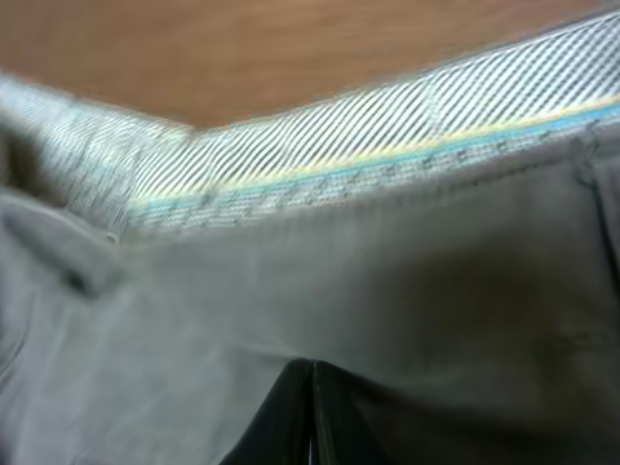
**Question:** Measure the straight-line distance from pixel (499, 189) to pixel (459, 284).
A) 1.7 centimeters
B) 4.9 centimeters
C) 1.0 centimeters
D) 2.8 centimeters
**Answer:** D)

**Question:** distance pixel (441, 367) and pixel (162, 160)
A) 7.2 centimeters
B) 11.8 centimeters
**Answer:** B)

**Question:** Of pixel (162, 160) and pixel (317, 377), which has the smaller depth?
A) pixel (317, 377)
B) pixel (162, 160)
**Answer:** A)

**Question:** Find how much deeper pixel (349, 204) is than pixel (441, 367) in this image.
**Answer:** 2.2 centimeters.

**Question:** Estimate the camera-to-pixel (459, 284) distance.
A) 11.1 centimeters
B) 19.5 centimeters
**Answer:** A)

